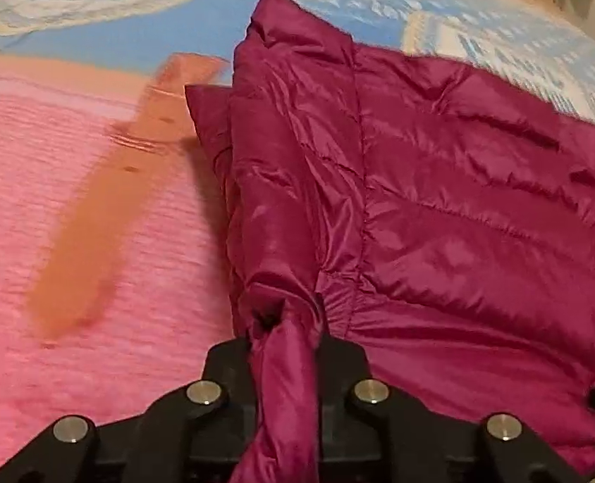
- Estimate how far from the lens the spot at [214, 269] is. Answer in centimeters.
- 19.1 cm
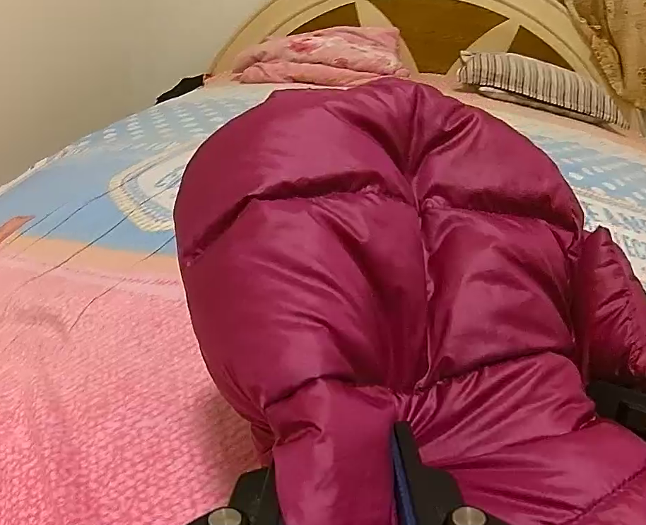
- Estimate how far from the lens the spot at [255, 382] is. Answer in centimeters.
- 11.4 cm
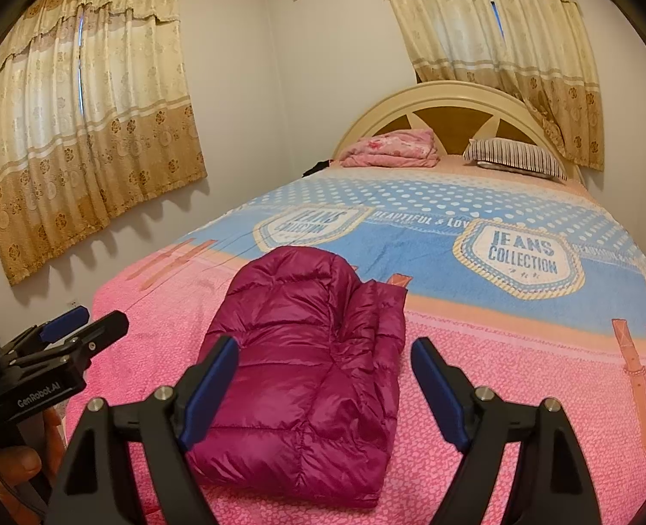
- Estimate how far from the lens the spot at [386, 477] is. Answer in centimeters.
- 16.5 cm
